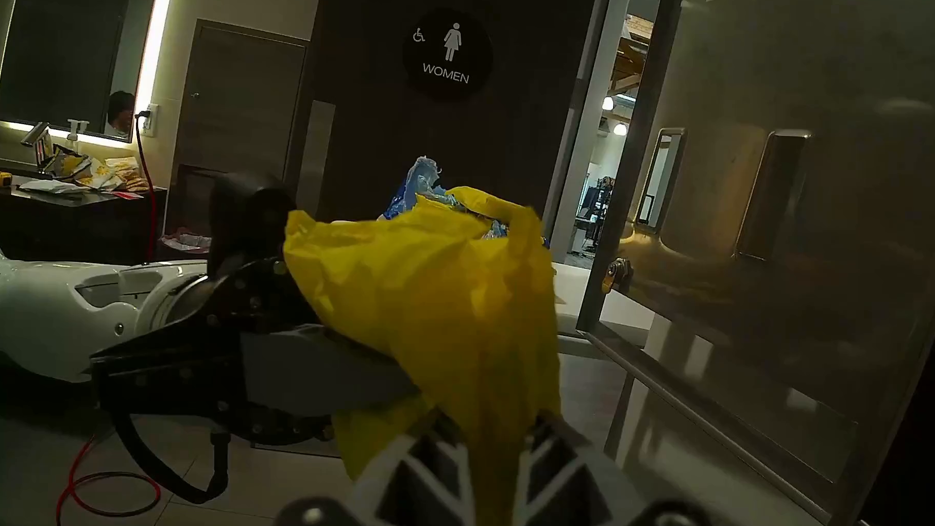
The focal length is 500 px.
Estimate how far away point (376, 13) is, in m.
1.56
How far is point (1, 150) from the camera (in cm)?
152.6
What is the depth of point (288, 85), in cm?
174.9
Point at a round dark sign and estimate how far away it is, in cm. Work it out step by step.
Position in the image: (448, 49)
Edge pixels: (440, 9), (454, 98)
Apparent size = √((454 - 440)² + (98 - 9)²) = 90 px
Actual size ≈ 29.5 cm
Distance = focal length · actual size / apparent size = 500 · 29.5 / 90 = 163.9 cm
